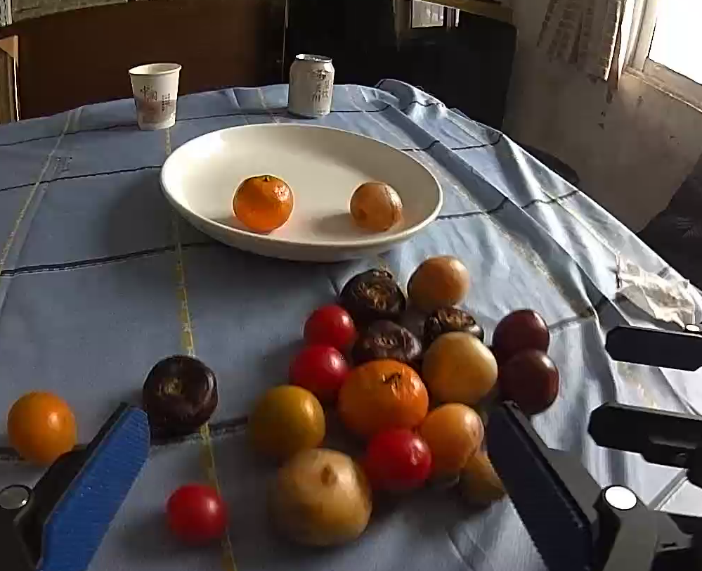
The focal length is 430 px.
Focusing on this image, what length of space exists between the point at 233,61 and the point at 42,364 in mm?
1280

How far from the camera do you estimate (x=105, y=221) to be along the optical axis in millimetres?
335

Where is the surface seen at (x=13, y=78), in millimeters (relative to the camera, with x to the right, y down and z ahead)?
(-972, -619, 870)

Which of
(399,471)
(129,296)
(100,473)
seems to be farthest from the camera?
(129,296)

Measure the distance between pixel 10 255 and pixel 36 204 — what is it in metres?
0.086

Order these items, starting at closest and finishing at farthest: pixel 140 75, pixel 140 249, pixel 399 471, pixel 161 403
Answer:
1. pixel 399 471
2. pixel 161 403
3. pixel 140 249
4. pixel 140 75

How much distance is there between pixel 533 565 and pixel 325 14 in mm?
1435

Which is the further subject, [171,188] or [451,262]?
[171,188]

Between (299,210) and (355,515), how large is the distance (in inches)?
10.97

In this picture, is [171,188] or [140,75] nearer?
[171,188]

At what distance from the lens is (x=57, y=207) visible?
34.3 cm

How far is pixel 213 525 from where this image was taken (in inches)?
6.11

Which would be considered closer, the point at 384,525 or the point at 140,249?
the point at 384,525

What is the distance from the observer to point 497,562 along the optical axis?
16.4cm

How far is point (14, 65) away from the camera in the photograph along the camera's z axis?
2.804 ft

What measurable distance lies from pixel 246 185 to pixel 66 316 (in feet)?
0.542

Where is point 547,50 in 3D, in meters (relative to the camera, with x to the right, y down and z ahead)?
(0.795, -0.921, 1.400)

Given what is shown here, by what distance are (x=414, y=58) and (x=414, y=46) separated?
4.8 centimetres

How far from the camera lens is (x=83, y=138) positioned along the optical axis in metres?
0.474

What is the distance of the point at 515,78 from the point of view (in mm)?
1621

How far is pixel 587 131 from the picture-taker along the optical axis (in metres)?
1.425

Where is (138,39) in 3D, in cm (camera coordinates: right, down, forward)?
(-63.1, -75.8, 105.0)

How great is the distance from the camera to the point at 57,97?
1.011m
